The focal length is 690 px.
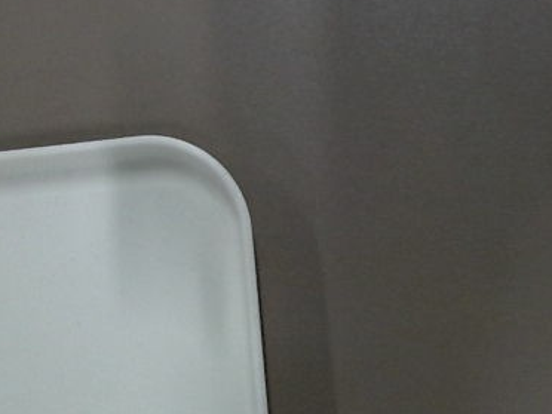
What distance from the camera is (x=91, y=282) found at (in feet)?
0.80

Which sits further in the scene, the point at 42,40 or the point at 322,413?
the point at 42,40

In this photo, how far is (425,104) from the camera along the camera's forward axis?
228mm

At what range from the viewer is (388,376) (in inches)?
9.01

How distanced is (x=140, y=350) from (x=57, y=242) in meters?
0.05

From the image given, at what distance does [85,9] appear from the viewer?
0.821 feet

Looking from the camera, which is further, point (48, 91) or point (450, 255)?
point (48, 91)

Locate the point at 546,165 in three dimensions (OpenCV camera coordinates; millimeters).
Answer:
(90, -14, 221)

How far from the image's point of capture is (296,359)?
23.4 cm

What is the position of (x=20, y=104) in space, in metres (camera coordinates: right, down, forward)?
(-0.092, -0.037, 0.254)

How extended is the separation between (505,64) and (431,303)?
0.08m

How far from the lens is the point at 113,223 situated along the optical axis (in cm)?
24.3

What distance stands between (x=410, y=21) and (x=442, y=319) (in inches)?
3.99

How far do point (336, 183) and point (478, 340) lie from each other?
7.0cm

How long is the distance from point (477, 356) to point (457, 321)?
1.3 cm

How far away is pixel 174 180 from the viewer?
0.24 metres

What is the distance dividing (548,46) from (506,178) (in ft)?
0.15

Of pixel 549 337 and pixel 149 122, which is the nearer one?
pixel 549 337

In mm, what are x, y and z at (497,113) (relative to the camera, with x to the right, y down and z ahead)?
(74, -31, 224)

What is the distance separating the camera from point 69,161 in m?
0.24

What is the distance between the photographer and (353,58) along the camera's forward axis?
233 mm
